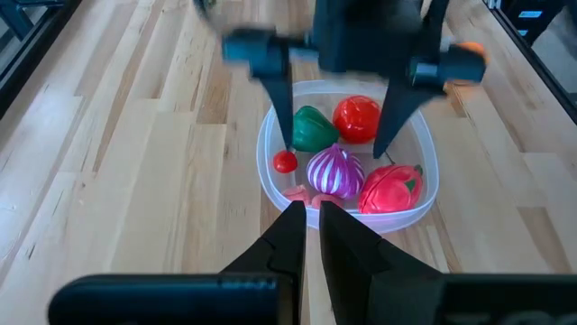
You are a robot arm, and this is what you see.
Quick check: width of the red pepper-shaped toy @ <393, 184>? 5.3 centimetres
Now determine: the green pepper-shaped toy @ <315, 134> or the red pepper-shaped toy @ <393, 184>, which is farther from the camera? The green pepper-shaped toy
